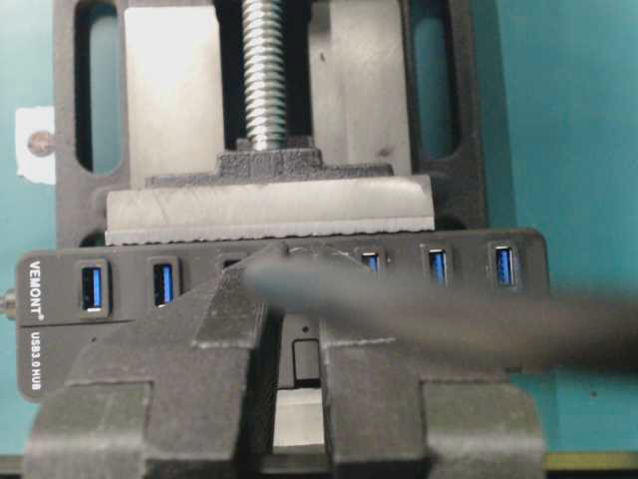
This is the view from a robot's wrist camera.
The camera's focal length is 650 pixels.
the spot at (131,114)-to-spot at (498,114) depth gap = 37mm
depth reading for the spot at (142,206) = 197mm
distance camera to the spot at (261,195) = 199mm
